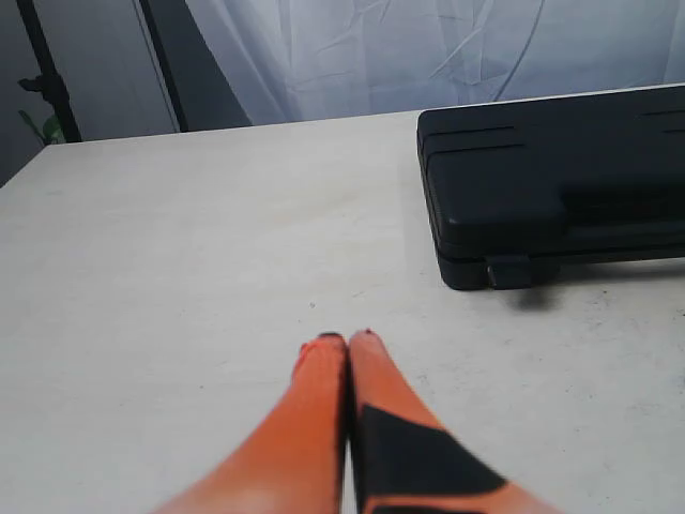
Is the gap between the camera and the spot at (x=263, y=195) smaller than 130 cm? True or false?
True.

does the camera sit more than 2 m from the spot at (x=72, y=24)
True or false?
False.

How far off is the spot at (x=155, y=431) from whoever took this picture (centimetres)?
Approximately 32.7 cm.

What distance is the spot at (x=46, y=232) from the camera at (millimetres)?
538 mm, roughly.

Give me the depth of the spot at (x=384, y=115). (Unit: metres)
About 0.737 m.

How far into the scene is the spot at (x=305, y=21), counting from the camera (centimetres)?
Maybe 76.5 cm.

